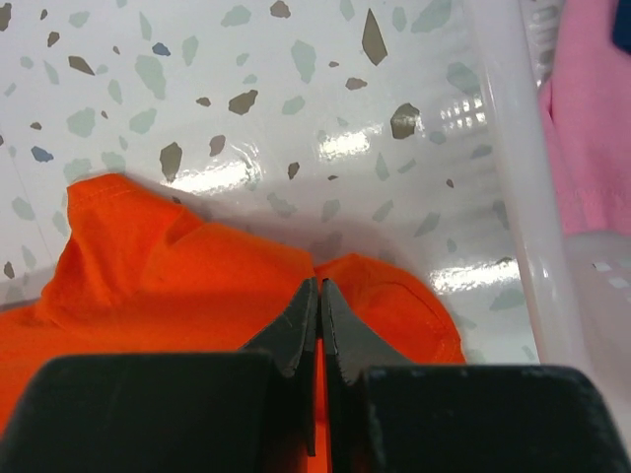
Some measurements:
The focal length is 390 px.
the spot at <512, 262> z distance from camera = 216 mm
the spot at <292, 328> depth from viewpoint = 94 mm
deeper object, the spot at <277, 242> vs the spot at <70, 231> = The spot at <70, 231>
distance from the spot at <292, 328> to the spot at <277, 242> = 132 mm
real distance the spot at <512, 262> to the spot at <464, 318> = 42 mm
the spot at <138, 336> camera range = 245 mm
